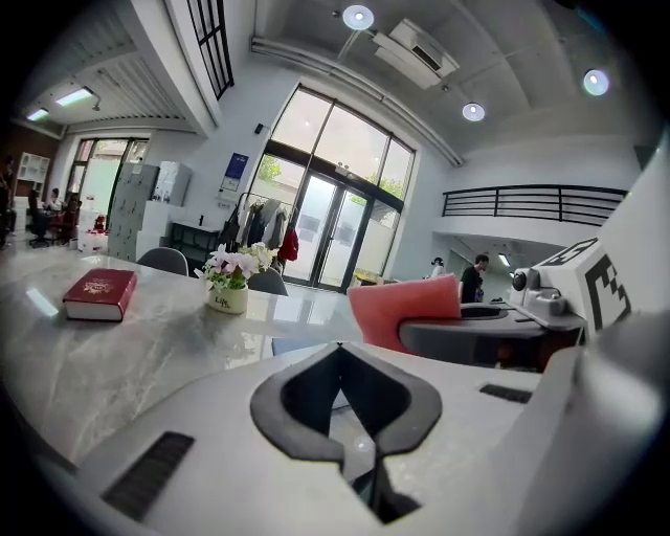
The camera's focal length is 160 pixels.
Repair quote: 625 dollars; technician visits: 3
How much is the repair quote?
The repair quote is 625 dollars.
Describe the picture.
A fisheye view past a gripper shows a glossy table with a red book and a pot of flowers, in a bright, high-ceilinged room with tall glass doors, a clothes rack and a few people in the background.
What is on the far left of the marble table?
It is a thick red hardcover book.
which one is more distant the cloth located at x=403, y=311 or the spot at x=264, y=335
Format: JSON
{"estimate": "spot at x=264, y=335"}
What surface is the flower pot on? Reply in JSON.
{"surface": "glossy marble-look tabletop"}
